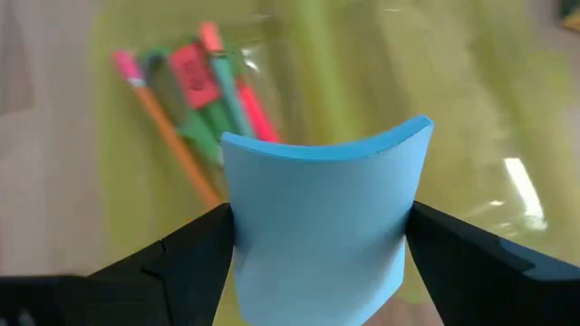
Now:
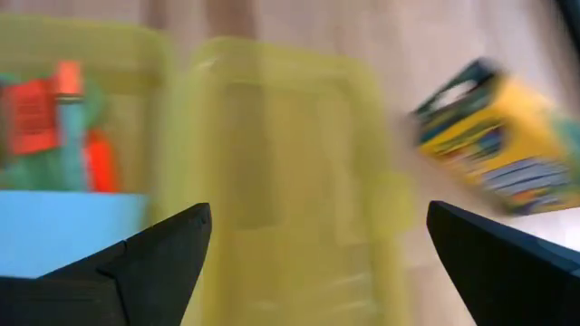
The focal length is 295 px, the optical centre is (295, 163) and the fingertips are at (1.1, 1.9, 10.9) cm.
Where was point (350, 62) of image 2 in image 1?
out of view
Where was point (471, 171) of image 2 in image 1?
out of view
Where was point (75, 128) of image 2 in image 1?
[228, 79]
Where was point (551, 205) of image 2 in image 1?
out of view
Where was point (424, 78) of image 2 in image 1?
out of view
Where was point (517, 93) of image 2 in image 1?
out of view
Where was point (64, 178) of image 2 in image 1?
[231, 123]
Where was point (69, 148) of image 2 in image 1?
[228, 96]
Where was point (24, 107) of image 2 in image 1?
[186, 68]
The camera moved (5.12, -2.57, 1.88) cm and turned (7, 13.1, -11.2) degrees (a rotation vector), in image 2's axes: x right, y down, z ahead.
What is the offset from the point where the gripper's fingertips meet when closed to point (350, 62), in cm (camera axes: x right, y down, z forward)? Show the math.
In image 1: out of view, so can't triangulate
Depth by eye ≈ 24.4 cm
Right of the camera = (x − centre x) × depth ÷ focal length = (350 − 295) × 24.4 ÷ 295 = 4.5 cm
Down from the camera = (y − centre y) × depth ÷ focal length = (62 − 163) × 24.4 ÷ 295 = -8.4 cm
From the fingertips = (right, down, depth) − fingertips = (4.5, -8.4, 24.4) − (1.1, 1.9, 10.9) = (3.4, -10.3, 13.5) cm
Would the fingertips close on that exact spot? no
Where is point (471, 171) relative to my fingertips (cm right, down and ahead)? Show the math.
In image 1: out of view, so can't triangulate
Depth by eye ≈ 22.4 cm
Right of the camera = (x − centre x) × depth ÷ focal length = (471 − 295) × 22.4 ÷ 295 = 13.4 cm
Down from the camera = (y − centre y) × depth ÷ focal length = (171 − 163) × 22.4 ÷ 295 = 0.6 cm
From the fingertips = (right, down, depth) − fingertips = (13.4, 0.6, 22.4) − (1.1, 1.9, 10.9) = (12.3, -1.3, 11.5) cm
Would the fingertips close on that exact spot? no
